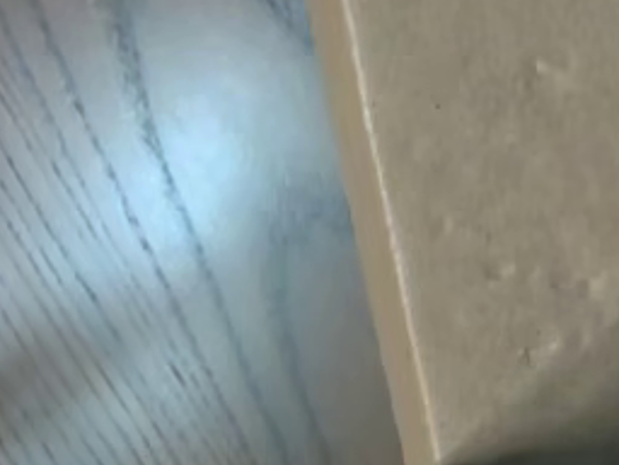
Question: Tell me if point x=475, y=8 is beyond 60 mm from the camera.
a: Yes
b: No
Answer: a

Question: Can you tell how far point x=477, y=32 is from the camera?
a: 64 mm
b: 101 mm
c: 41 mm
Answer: b

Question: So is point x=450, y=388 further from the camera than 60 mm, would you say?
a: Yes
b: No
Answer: a

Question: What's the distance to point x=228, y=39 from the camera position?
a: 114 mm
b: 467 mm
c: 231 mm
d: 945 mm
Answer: c

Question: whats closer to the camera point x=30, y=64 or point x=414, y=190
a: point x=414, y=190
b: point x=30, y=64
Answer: a

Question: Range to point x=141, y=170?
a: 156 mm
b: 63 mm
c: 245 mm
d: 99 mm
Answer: c

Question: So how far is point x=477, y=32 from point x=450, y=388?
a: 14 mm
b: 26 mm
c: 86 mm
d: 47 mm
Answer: d

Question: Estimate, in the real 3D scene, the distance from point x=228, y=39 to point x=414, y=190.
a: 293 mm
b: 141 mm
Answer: b

